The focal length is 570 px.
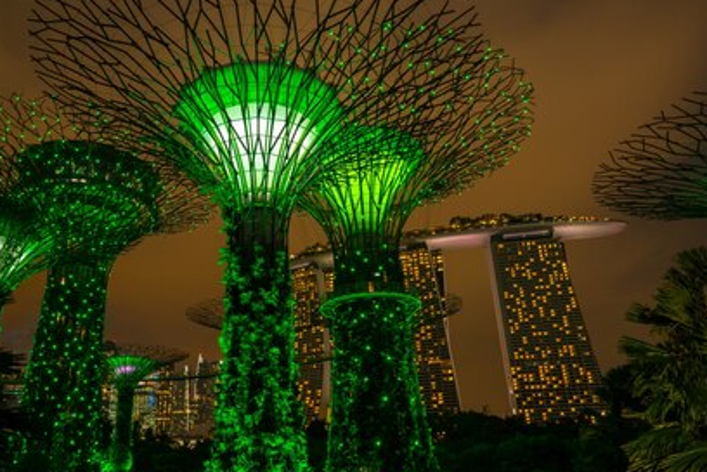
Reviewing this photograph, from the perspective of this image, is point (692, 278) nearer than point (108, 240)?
Yes

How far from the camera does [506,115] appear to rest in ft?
60.6

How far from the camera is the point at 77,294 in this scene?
31593 millimetres

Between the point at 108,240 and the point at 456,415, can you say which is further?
the point at 456,415

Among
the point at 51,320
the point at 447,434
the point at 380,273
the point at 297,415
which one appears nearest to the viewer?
the point at 297,415

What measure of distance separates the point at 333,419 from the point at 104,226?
45.1ft

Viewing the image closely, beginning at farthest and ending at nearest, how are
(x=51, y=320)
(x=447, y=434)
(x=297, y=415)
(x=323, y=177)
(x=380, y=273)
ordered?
(x=447, y=434), (x=51, y=320), (x=380, y=273), (x=323, y=177), (x=297, y=415)

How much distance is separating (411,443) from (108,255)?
20.9 meters

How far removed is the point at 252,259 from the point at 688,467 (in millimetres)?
8194

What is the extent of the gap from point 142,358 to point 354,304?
28099 mm

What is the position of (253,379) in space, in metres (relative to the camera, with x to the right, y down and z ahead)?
(-1.98, 2.83, 11.06)

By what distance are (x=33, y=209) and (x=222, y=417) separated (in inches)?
508

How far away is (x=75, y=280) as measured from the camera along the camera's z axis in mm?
31684

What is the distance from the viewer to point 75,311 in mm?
31206

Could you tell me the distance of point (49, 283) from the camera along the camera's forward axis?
3144 cm

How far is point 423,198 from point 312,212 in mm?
4017

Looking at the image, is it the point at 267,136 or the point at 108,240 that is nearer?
the point at 267,136

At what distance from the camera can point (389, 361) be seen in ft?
62.5

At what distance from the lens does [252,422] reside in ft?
35.2

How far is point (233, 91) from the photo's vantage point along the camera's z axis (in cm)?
1238

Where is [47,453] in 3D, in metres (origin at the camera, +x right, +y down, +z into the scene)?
(-15.53, 11.02, 27.39)

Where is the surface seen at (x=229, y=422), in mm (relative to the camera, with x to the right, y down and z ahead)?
(-2414, 3614, 10765)

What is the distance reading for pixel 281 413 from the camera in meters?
10.9
